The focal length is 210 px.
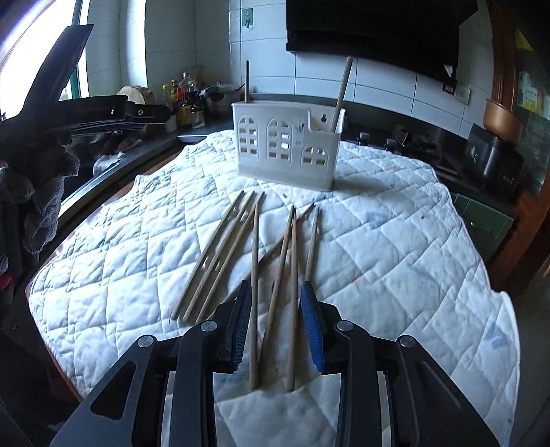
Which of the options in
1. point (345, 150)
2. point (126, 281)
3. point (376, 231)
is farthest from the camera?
point (345, 150)

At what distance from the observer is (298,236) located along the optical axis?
0.272m

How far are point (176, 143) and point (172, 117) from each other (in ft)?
0.582

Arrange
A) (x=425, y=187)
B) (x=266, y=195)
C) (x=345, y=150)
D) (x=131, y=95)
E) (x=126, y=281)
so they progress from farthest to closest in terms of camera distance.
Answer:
1. (x=131, y=95)
2. (x=345, y=150)
3. (x=425, y=187)
4. (x=266, y=195)
5. (x=126, y=281)

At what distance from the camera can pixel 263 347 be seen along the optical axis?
0.541 ft

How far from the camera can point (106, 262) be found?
23.1cm

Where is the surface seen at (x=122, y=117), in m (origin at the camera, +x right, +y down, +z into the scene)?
(-0.117, -0.090, 0.113)

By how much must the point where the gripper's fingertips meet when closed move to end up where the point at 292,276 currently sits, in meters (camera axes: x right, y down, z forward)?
(0.018, 0.008, 0.090)

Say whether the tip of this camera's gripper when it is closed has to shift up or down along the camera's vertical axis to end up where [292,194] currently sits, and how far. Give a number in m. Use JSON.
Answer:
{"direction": "up", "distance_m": 0.102}

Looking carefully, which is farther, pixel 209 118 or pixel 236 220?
pixel 209 118

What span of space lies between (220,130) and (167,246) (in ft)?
2.296

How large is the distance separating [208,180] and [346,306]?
0.328 meters

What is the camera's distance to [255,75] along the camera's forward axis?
95.9cm

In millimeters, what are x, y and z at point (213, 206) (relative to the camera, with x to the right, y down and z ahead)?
(-96, -44, 322)

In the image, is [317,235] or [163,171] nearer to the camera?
[317,235]

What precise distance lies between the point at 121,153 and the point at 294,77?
930 mm

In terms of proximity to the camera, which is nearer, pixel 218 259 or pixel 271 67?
pixel 218 259

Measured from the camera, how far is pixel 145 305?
0.190 m

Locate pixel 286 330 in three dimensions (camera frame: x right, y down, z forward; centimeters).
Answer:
(1.1, 8.7, 17.8)

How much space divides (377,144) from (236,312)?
809 mm

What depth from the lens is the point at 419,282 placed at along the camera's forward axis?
21.1 centimetres

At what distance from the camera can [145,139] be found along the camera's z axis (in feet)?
2.541

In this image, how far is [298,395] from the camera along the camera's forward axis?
13.2 cm

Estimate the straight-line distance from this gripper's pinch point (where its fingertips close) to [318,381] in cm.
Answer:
9.2

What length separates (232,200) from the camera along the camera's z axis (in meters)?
0.335

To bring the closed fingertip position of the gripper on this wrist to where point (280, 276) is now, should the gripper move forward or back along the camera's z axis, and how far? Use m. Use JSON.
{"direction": "forward", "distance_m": 0.089}

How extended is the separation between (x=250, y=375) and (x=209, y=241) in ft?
0.551
